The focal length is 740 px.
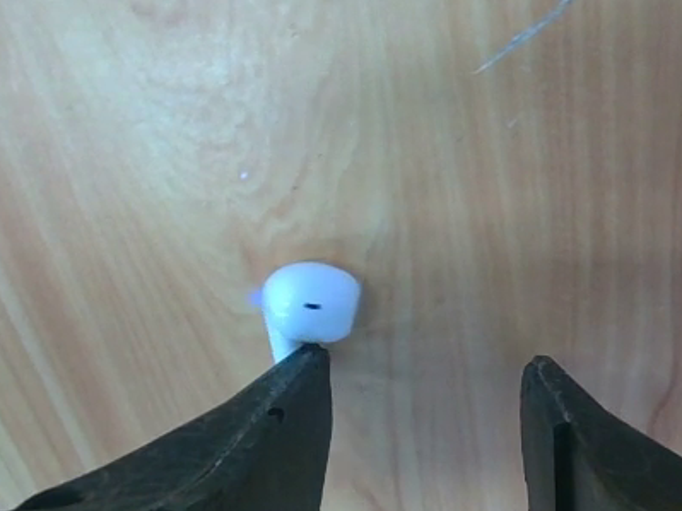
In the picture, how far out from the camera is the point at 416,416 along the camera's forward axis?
15.8 cm

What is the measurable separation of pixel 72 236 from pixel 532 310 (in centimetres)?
9.1

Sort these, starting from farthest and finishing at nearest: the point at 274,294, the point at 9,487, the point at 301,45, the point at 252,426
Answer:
1. the point at 9,487
2. the point at 274,294
3. the point at 301,45
4. the point at 252,426

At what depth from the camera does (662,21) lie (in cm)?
11.5

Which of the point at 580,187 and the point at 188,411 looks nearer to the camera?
the point at 580,187

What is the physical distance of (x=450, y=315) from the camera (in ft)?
0.479

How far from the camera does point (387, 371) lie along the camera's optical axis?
154 mm

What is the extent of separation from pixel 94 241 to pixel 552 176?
0.089m

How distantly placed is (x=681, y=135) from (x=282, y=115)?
7.0 cm

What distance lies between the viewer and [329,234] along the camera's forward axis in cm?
14.2

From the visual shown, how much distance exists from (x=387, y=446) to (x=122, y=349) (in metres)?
0.060

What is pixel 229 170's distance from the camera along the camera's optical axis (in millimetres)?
140

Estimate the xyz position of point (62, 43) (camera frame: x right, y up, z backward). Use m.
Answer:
(-0.046, 0.036, -0.134)

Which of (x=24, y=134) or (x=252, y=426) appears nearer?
(x=252, y=426)

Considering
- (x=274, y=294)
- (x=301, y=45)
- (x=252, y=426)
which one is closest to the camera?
(x=252, y=426)

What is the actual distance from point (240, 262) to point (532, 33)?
2.75 inches

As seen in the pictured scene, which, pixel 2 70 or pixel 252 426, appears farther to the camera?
pixel 2 70

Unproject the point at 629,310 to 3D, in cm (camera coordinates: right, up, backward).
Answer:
(5.8, -1.1, -13.9)

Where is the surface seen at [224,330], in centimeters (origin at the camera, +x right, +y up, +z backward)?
(-2.3, -1.6, -15.6)

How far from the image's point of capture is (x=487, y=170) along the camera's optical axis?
13.1 cm

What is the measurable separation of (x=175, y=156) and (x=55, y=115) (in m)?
0.022

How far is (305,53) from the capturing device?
0.419ft

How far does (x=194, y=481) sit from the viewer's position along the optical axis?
8.7 cm
